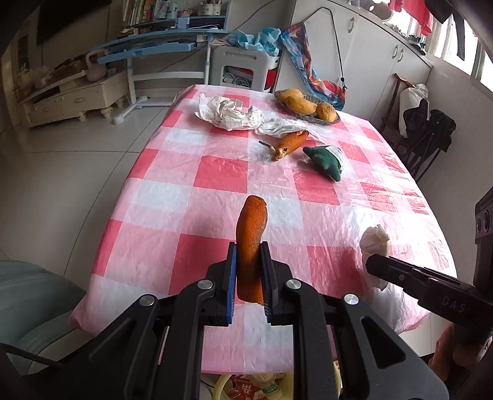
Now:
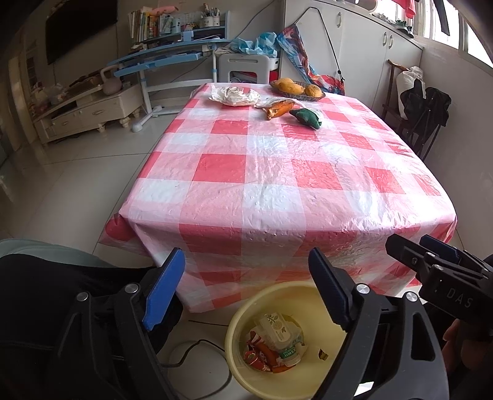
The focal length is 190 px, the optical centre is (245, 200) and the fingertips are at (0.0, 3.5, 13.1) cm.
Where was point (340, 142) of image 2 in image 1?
[363, 203]
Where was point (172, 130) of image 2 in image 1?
[139, 173]
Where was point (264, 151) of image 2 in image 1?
[271, 231]
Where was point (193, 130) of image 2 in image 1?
[168, 174]
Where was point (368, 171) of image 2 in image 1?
[389, 253]
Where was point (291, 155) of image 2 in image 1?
[307, 238]
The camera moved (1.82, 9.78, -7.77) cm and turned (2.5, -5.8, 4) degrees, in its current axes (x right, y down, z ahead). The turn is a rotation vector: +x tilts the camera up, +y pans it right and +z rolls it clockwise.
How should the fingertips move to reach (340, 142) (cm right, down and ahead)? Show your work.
Same point in image 1: (363, 203)
Lens distortion: too large to triangulate
Depth ≈ 27.7 cm
Right of the camera ≈ 15.9 cm
Down from the camera ≈ -9.6 cm
Offset = (right, down, depth) - fingertips = (15.9, -9.6, 27.7) - (0.0, 3.5, 13.1) = (15.9, -13.1, 14.6) cm
Between the fingers? no
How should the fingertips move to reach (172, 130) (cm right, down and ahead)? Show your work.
Same point in image 1: (139, 173)
Lens distortion: too large to triangulate
Depth ≈ 27.6 cm
Right of the camera ≈ -11.8 cm
Down from the camera ≈ -11.3 cm
Offset = (right, down, depth) - fingertips = (-11.8, -11.3, 27.6) - (0.0, 3.5, 13.1) = (-11.8, -14.8, 14.5) cm
Between the fingers? no
